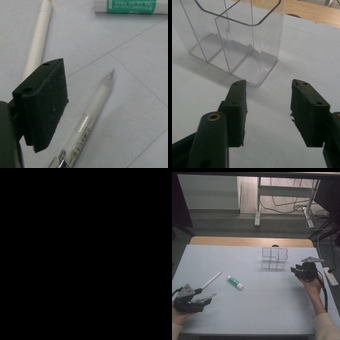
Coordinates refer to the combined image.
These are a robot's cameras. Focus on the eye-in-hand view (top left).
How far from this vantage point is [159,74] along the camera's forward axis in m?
0.17

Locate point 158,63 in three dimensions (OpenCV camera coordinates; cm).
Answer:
(7.5, -2.1, 17.6)

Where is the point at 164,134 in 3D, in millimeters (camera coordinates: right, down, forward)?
(65, 40, 138)

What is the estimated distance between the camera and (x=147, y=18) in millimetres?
215

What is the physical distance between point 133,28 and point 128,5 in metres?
0.03

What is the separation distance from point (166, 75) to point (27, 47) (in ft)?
0.47

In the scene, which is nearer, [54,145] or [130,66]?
[54,145]

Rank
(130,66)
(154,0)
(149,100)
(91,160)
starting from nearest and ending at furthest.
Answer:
(91,160) < (149,100) < (130,66) < (154,0)

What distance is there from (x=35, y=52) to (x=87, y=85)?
0.197 feet

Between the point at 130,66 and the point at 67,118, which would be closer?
the point at 67,118

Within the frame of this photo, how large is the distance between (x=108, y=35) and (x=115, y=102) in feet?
0.27

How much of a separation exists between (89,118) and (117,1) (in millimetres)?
137

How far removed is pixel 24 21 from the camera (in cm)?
22.1

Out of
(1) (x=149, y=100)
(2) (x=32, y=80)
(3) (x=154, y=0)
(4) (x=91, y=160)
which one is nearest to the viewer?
(2) (x=32, y=80)

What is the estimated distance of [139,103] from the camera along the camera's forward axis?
0.15m

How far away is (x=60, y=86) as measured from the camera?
10.5cm

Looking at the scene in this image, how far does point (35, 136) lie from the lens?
3.34 inches

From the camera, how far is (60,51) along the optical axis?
0.632ft

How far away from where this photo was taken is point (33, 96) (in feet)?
0.26

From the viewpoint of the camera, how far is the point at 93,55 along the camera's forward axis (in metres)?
0.19

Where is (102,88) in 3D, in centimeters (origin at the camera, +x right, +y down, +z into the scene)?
(1.7, 0.4, 16.0)

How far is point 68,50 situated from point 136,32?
0.260 feet

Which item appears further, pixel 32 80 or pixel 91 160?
pixel 91 160
